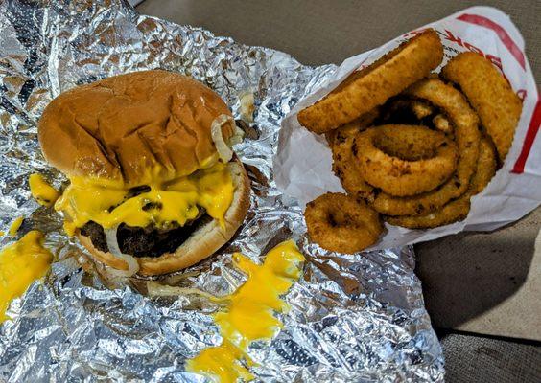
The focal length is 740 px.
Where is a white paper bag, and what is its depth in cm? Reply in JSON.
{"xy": [507, 181], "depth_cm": 37.9}
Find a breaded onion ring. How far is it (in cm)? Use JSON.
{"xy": [374, 83], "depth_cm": 37.2}
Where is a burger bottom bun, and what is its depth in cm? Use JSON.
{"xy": [196, 239], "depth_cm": 43.2}
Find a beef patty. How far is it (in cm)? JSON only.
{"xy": [145, 236], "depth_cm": 41.7}
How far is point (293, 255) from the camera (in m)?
0.440
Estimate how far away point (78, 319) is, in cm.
42.4
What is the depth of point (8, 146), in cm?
51.2
